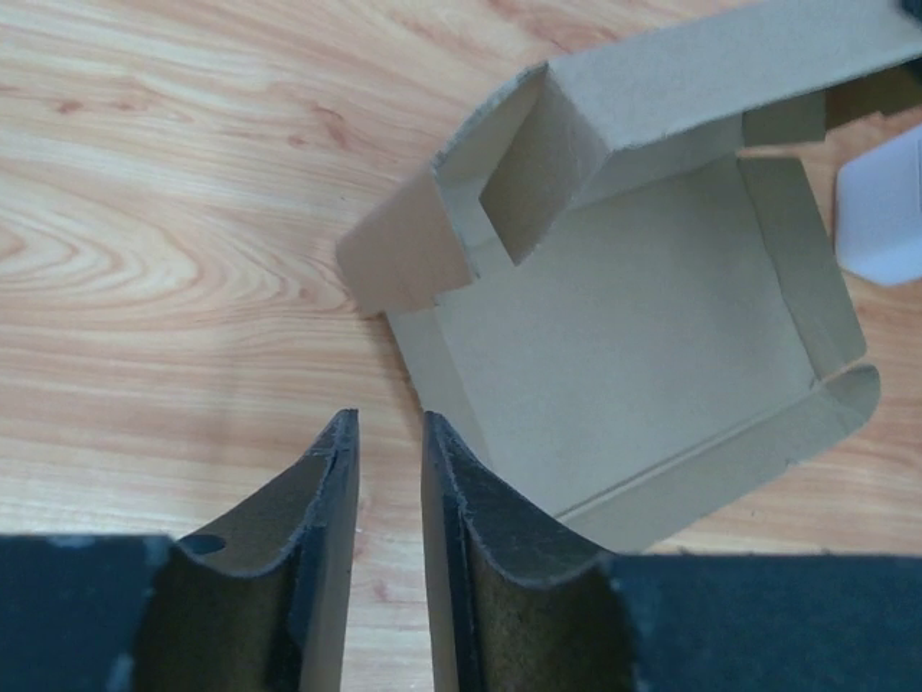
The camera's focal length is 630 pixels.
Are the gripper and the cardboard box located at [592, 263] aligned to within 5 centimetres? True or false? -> false
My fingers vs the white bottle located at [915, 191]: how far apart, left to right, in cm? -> 28.7 centimetres right to line up with the white bottle located at [915, 191].
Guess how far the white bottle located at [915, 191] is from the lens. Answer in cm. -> Its depth is about 33.8 centimetres.
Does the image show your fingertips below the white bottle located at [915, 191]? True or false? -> True.
